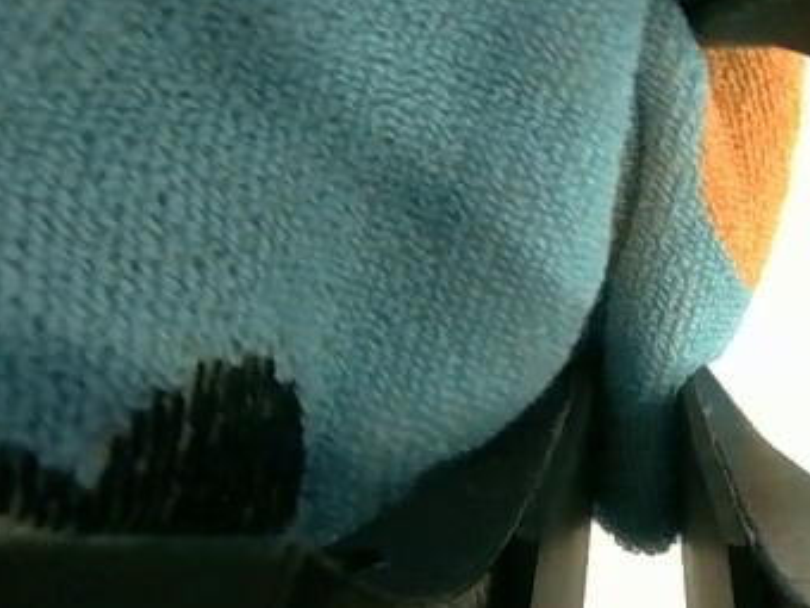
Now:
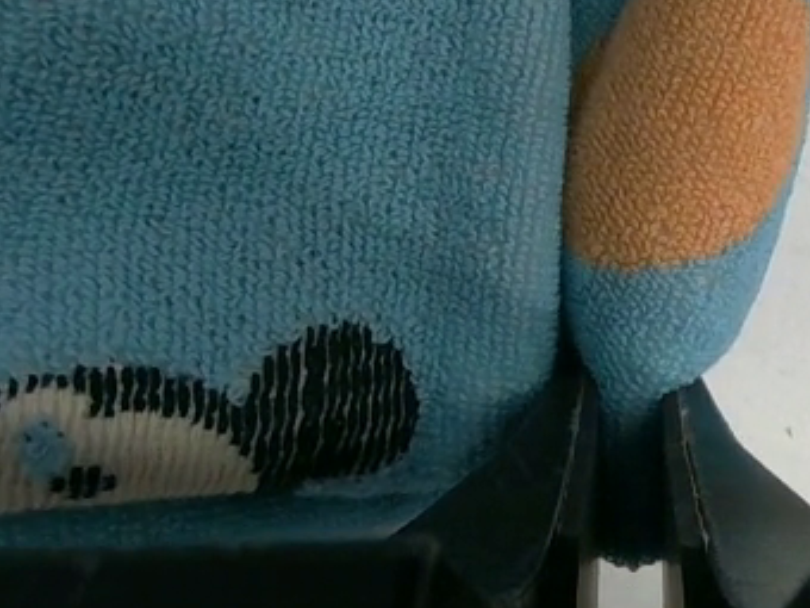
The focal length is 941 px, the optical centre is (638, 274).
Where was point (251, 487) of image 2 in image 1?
moved
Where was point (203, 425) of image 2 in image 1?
moved
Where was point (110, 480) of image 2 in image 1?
moved
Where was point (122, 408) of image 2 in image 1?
moved
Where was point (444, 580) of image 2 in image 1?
on the gripper
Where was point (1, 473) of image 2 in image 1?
out of view
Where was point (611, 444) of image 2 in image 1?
on the gripper
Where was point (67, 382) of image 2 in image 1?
out of view
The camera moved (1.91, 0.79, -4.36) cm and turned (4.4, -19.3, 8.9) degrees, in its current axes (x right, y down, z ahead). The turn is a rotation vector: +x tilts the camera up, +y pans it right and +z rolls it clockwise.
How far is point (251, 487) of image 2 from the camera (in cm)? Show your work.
Match in image 1: it moved, so can't triangulate
Depth ~ 12.4 cm
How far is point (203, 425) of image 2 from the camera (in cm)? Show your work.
Match in image 1: it moved, so can't triangulate
Depth ~ 11.9 cm
